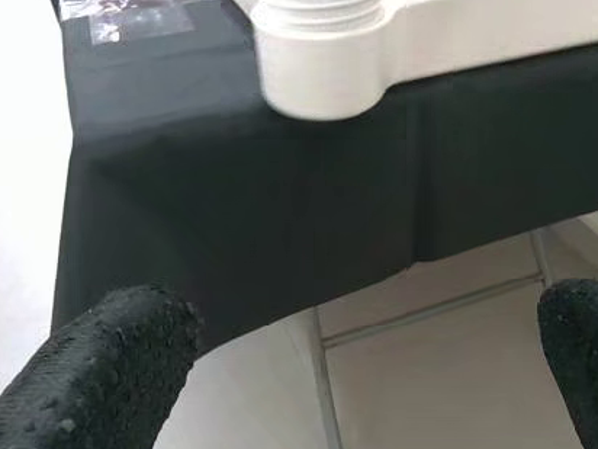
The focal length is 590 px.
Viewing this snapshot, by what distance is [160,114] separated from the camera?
25.2 cm

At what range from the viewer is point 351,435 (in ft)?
3.060

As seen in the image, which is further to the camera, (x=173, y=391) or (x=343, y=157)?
(x=343, y=157)

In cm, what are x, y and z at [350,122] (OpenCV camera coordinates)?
(2.3, -4.5, 26.3)

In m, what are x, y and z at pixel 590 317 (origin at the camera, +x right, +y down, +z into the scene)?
(0.042, 0.013, 0.083)

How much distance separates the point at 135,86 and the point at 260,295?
0.372 ft

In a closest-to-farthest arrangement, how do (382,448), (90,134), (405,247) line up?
(90,134)
(405,247)
(382,448)

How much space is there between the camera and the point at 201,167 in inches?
9.99

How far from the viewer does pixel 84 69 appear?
29.2cm

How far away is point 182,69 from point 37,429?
24.5 cm

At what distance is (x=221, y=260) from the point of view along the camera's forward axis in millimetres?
275

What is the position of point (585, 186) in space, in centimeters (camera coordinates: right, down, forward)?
(16.1, -2.1, 32.4)

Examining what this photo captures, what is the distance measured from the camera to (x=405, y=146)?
0.278 m

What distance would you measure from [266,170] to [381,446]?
2.516ft

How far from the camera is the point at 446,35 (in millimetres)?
263

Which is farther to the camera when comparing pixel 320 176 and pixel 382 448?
pixel 382 448

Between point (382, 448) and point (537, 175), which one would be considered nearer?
point (537, 175)

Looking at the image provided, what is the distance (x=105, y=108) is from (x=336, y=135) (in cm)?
10.0

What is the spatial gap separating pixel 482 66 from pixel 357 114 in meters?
0.072

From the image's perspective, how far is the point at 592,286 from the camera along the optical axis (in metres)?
0.088

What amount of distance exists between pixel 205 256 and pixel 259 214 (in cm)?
3.1

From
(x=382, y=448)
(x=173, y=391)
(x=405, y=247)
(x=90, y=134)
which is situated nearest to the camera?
(x=173, y=391)

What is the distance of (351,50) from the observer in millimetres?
243
